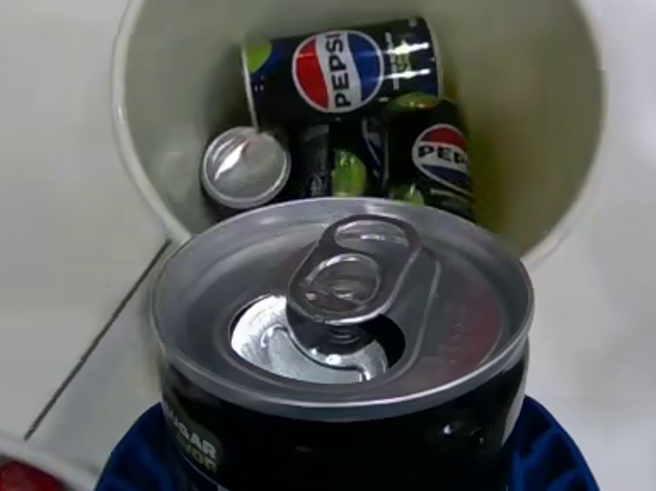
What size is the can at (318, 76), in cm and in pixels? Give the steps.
Real size ≈ 10.6 cm
Endpoints: (245, 88), (437, 59)
Size in pixels = √((437 - 245)² + (88 - 59)²) = 194 px
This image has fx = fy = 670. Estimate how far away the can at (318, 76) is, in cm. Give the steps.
Depth = focal length · real size / size in pixels = 670 · 10.6 / 194 = 36.6 cm
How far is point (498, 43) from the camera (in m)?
0.353
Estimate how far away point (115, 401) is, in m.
0.434
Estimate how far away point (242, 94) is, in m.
0.390
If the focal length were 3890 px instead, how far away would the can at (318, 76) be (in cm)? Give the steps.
Depth = focal length · real size / size in pixels = 3890 · 10.6 / 194 = 212.5 cm
